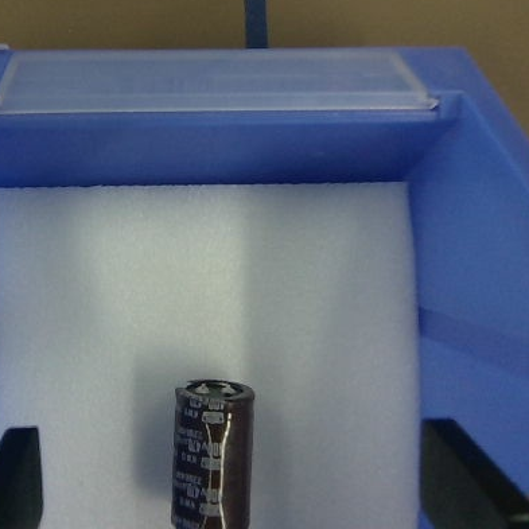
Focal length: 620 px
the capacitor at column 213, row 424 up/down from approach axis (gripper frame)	Down 0.026 m.
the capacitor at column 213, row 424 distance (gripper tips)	0.068 m.
